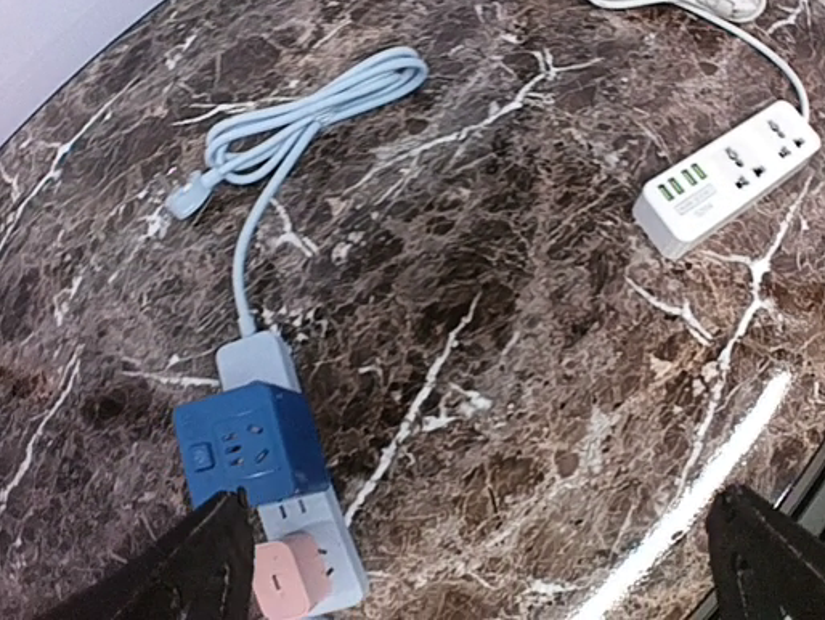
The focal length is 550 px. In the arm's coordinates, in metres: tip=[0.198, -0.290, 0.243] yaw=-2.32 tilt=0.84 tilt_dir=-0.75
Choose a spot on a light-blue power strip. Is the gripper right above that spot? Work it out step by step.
Light-blue power strip: pixel (260, 367)
Going straight down, the gripper lands at: (487, 489)
Offset right in the image ≈ -0.135 m
Offset up in the image ≈ 0.070 m
Image right, in the arm's axes = (cos(yaw), sin(yaw)) = (cos(-2.32), sin(-2.32)) = (-0.681, -0.732)
Image up, in the arm's axes = (-sin(yaw), cos(yaw)) = (0.732, -0.681)
Move = offset right × image right + offset up × image up = -0.135 × (-0.681, -0.732) + 0.070 × (0.732, -0.681) = (0.143, 0.051) m
Target = tip + move = (0.198, -0.290) + (0.143, 0.051) = (0.341, -0.239) m
Distance to move = √(0.143² + 0.051²) = 0.152 m
Lined up (within 0.02 m)? 0.152 ≥ 0.02, so no
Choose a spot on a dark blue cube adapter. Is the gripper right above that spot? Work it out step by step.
Dark blue cube adapter: pixel (251, 448)
Going straight down, the gripper lands at: (487, 489)
Offset right in the image ≈ -0.113 m
Offset up in the image ≈ 0.018 m
Image right, in the arm's axes = (cos(yaw), sin(yaw)) = (cos(-2.32), sin(-2.32)) = (-0.681, -0.732)
Image up, in the arm's axes = (-sin(yaw), cos(yaw)) = (0.732, -0.681)
Move = offset right × image right + offset up × image up = -0.113 × (-0.681, -0.732) + 0.018 × (0.732, -0.681) = (0.090, 0.070) m
Target = tip + move = (0.198, -0.290) + (0.090, 0.070) = (0.288, -0.220) m
Distance to move = √(0.090² + 0.070²) = 0.114 m
Lined up (within 0.02 m)? 0.114 ≥ 0.02, so no
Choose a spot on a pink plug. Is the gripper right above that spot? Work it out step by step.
Pink plug: pixel (292, 577)
Going straight down, the gripper lands at: (487, 489)
Offset right in the image ≈ -0.096 m
Offset up in the image ≈ -0.047 m
Image right, in the arm's axes = (cos(yaw), sin(yaw)) = (cos(-2.32), sin(-2.32)) = (-0.681, -0.732)
Image up, in the arm's axes = (-sin(yaw), cos(yaw)) = (0.732, -0.681)
Move = offset right × image right + offset up × image up = -0.096 × (-0.681, -0.732) + (-0.047) × (0.732, -0.681) = (0.031, 0.102) m
Target = tip + move = (0.198, -0.290) + (0.031, 0.102) = (0.229, -0.188) m
Distance to move = √(0.031² + 0.102²) = 0.107 m
Lined up (within 0.02 m)? 0.107 ≥ 0.02, so no
